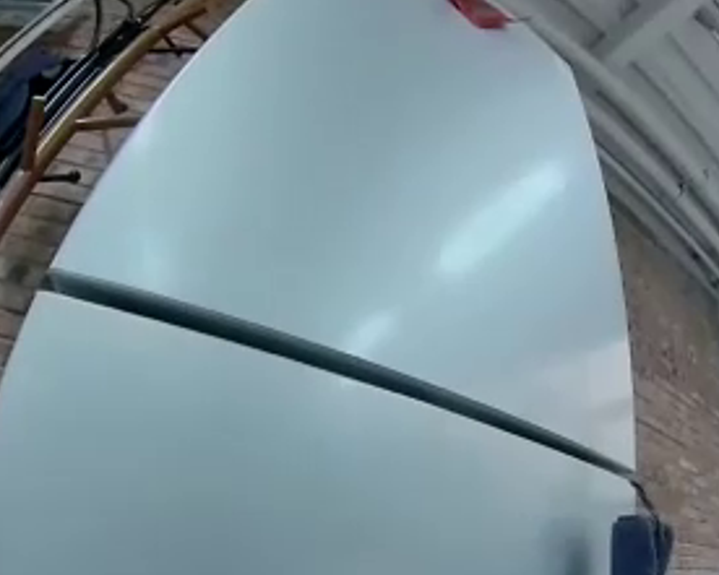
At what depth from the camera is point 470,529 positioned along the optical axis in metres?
0.21

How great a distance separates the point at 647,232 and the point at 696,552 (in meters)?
1.83

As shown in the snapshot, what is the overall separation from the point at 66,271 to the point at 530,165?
0.46 meters

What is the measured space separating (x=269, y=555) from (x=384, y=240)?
21.9cm

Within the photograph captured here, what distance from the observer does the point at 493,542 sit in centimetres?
21.4

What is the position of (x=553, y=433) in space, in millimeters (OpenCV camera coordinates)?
(159, 109, 284)

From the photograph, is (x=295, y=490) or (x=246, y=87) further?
(x=246, y=87)

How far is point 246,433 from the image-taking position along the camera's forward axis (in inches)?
7.40

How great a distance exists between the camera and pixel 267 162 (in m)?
0.29

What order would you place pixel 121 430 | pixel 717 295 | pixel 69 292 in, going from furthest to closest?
1. pixel 717 295
2. pixel 69 292
3. pixel 121 430

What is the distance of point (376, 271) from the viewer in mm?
276

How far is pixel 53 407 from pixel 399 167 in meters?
0.30

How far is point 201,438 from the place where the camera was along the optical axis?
178mm

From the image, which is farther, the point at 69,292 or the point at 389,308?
the point at 389,308

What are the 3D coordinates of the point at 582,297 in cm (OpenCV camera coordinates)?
(23.4, -0.1, 39.8)

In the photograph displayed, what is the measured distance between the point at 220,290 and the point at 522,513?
0.820 ft

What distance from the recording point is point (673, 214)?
2.15 metres

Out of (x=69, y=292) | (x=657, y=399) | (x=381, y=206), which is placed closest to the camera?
(x=69, y=292)

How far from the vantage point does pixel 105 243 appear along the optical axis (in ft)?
0.69

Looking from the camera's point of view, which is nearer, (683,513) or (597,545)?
(597,545)

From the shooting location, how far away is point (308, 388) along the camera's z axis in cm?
21.3

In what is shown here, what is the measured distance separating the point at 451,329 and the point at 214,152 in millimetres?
203

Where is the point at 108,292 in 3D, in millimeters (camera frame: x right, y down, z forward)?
(-133, -5, 198)
